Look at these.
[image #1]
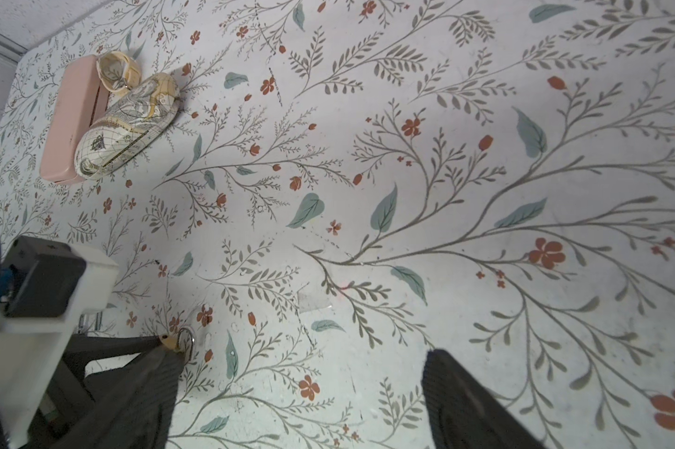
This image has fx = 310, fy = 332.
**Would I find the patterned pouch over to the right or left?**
Left

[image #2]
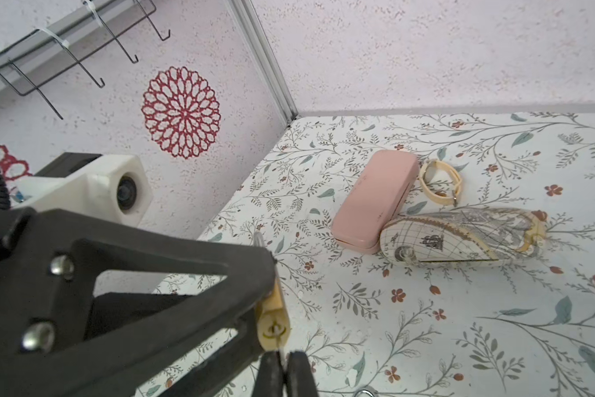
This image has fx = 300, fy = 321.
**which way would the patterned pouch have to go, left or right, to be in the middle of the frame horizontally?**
Left

